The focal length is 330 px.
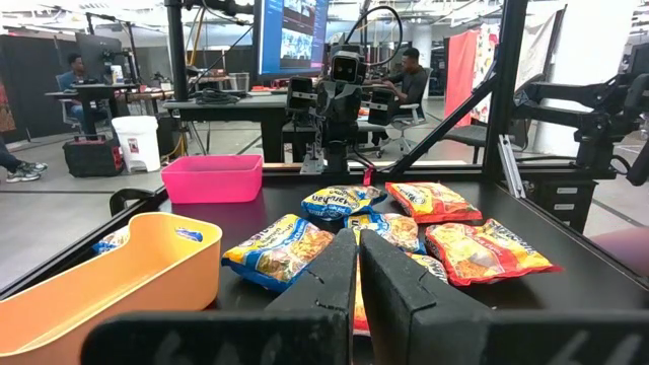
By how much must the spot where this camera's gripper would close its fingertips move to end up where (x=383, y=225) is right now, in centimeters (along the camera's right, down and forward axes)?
(7.1, 3.8, 36.3)

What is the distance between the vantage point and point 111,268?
37.3cm

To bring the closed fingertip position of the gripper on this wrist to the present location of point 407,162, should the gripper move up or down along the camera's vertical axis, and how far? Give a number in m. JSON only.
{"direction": "up", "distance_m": 0.072}

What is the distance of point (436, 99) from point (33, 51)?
5.60 meters

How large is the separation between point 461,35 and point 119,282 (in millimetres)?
5271

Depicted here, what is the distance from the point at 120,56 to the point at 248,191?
416.7cm

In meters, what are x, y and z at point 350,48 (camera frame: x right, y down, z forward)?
(0.044, -0.262, 0.624)

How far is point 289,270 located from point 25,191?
4.13 metres

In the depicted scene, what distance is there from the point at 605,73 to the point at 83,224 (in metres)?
4.36

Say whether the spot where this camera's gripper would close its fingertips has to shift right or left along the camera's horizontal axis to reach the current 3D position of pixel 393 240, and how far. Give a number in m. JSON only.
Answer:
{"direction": "right", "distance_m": 0.076}

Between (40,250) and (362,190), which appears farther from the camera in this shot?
(40,250)

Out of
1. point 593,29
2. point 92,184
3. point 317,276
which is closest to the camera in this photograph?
point 317,276

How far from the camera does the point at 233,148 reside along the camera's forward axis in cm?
400.5

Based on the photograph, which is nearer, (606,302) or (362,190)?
(606,302)

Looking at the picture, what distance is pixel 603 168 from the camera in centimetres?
74.1

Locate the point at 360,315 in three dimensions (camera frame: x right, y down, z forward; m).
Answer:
(0.031, 0.122, 0.307)

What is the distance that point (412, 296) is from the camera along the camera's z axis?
6.3 centimetres

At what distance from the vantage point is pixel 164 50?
179.71 inches

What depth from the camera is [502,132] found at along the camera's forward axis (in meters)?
0.72

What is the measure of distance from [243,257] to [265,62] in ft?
2.52

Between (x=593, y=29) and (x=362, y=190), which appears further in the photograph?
(x=593, y=29)

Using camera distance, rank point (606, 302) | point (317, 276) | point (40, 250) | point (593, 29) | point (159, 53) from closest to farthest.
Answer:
point (317, 276) → point (606, 302) → point (40, 250) → point (593, 29) → point (159, 53)

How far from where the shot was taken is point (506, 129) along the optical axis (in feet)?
2.36

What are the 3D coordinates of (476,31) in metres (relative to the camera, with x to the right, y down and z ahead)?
(2.052, -2.122, 4.499)

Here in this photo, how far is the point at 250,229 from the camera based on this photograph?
1.773ft

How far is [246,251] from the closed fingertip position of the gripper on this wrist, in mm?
314

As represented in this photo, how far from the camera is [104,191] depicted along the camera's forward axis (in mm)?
3195
